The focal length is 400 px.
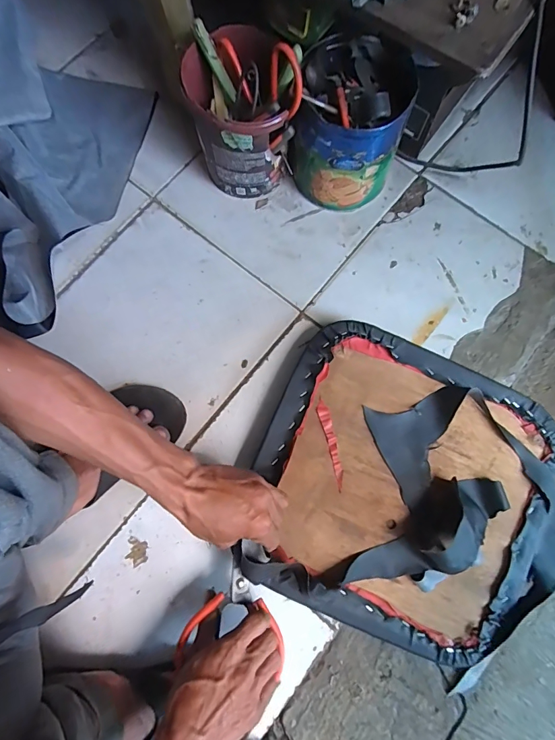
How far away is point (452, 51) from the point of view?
397mm

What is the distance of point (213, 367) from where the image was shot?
568 millimetres

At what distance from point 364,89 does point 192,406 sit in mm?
465

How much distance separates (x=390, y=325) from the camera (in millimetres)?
579

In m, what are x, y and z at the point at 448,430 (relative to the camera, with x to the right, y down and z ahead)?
(0.225, 0.080, 0.524)

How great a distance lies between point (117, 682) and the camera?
43.7 centimetres

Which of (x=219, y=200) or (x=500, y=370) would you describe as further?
(x=219, y=200)

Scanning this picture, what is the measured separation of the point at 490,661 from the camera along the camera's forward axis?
1.612ft

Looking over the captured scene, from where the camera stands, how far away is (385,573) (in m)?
0.487

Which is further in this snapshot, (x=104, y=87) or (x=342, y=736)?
(x=104, y=87)

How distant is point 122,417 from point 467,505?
1.325 feet

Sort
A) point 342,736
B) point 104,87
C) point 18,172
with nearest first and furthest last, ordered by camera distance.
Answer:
point 342,736
point 18,172
point 104,87

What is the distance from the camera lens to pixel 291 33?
1.625 feet

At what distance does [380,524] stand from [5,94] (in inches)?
32.78

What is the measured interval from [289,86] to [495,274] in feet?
1.278

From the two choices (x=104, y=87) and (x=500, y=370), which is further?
(x=104, y=87)

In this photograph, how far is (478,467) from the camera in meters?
0.519

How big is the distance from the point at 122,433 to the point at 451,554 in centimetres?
37.8

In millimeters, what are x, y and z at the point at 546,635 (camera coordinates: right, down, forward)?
(334, 329, 494)

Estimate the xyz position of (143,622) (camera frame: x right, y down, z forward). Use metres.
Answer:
(-0.167, 0.314, 0.495)

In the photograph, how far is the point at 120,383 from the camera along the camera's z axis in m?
0.561

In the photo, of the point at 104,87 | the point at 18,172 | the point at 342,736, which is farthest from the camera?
the point at 104,87

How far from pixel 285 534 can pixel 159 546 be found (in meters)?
0.167
